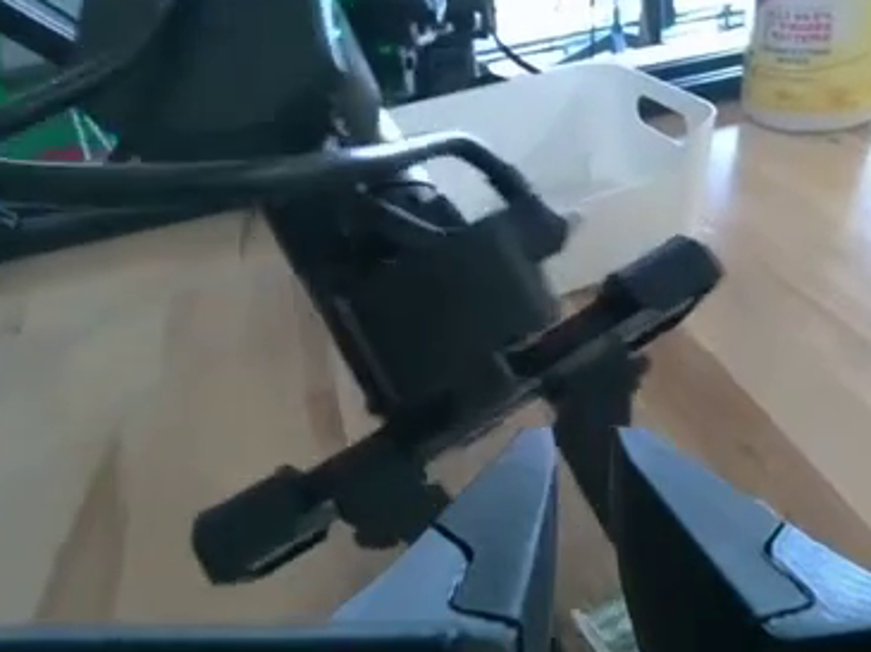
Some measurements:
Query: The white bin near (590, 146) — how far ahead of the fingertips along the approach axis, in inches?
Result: Roughly 17.4 inches ahead of the tips.
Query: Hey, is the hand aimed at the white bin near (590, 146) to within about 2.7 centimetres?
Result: no
